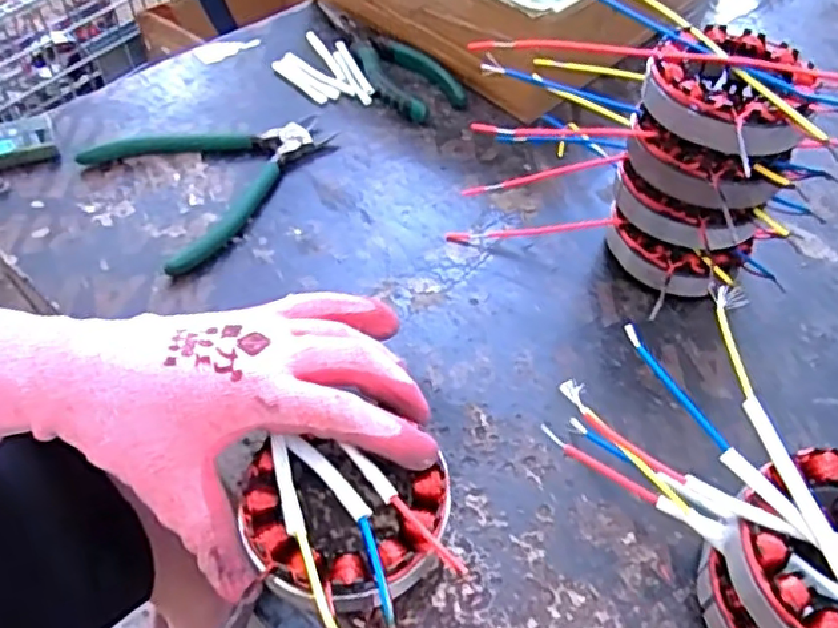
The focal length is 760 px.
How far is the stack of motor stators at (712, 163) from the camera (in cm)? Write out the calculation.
Edges: (750, 32), (678, 299)
Actual span across the view: about 15.7 cm
Span in the image = sqrt((750 - 678)^2 + (299 - 32)^2) = 277 px
Distance from the camera = focal length * actual span / span in the image = 760 * 15.7 / 277 = 43.1 cm
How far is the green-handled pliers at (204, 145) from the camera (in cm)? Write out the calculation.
Edges: (164, 272), (330, 141)
Actual span across the view: about 13.3 cm
Span in the image = sqrt((330 - 164)^2 + (272 - 141)^2) = 211 px
Distance from the camera = focal length * actual span / span in the image = 760 * 13.3 / 211 = 47.9 cm
